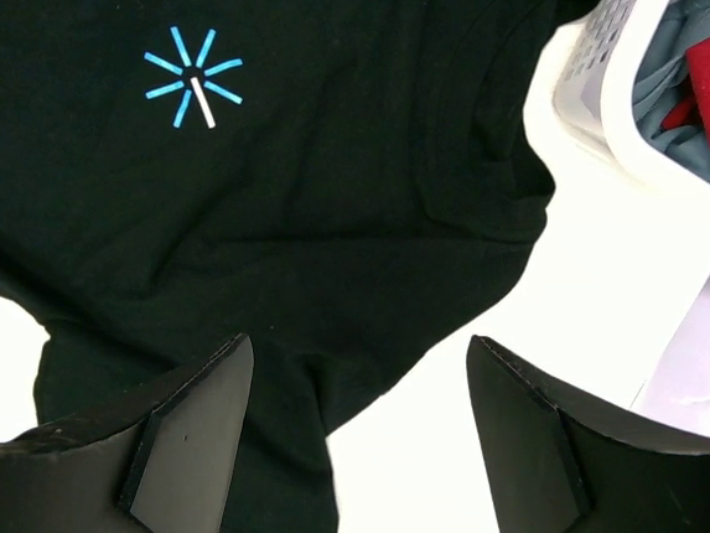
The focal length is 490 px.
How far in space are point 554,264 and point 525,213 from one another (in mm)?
54

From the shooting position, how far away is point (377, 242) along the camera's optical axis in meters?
0.297

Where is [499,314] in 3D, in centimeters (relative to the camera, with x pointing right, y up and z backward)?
(10.1, -3.3, -33.8)

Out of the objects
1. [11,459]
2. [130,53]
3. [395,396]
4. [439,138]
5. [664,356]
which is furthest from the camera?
[664,356]

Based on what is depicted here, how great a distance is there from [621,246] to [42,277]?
0.371 metres

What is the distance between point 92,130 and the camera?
0.251 metres

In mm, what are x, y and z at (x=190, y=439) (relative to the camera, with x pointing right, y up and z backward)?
(-33, -34, -96)

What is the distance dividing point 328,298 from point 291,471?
120mm

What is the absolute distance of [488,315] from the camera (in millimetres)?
336

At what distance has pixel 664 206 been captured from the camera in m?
0.348

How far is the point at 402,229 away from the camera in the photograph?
0.984 ft

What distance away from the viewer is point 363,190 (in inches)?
11.38

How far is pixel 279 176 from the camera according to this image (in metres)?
0.276

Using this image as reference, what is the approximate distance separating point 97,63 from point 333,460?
10.94 inches

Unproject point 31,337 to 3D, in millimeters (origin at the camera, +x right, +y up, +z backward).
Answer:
(-182, -40, -272)

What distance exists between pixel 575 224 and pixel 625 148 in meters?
0.127

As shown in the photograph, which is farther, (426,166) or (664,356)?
(664,356)

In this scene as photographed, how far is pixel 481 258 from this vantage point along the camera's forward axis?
31.2 centimetres

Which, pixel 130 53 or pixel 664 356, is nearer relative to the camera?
pixel 130 53

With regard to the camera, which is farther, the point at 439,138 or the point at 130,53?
the point at 439,138

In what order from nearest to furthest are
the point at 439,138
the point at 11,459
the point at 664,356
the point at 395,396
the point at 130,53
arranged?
the point at 11,459 → the point at 130,53 → the point at 439,138 → the point at 395,396 → the point at 664,356

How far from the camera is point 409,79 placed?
0.279 meters

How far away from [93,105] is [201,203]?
71 mm
